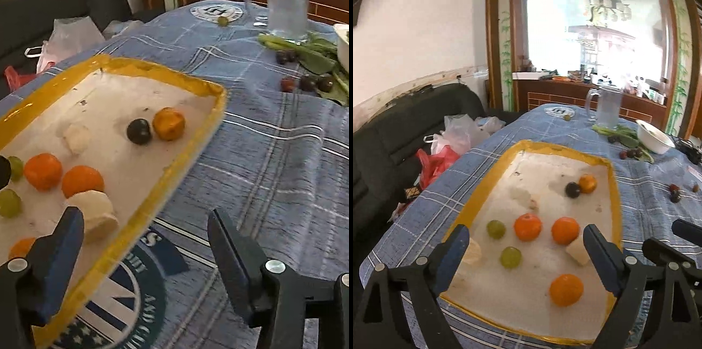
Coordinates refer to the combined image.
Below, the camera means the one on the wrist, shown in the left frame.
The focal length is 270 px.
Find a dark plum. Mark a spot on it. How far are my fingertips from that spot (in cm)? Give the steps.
Where the fingertips would meet: pixel (146, 216), depth ≈ 12.9 cm
Dark plum: pixel (138, 131), depth ≈ 26.6 cm
Forward = object depth - fingertip depth = 26.6 - 12.9 = 13.7 cm
Right of the fingertips ≈ -0.7 cm
Down from the fingertips ≈ -4.7 cm
Total distance = sqrt(forward^2 + right^2 + down^2) = sqrt(13.7^2 + (-0.7)^2 + (-4.7)^2) = 14.5 cm
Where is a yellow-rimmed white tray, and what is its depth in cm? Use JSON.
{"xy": [183, 160], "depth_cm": 21.1}
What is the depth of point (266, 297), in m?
0.062
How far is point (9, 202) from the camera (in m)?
0.216
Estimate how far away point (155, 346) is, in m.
0.134
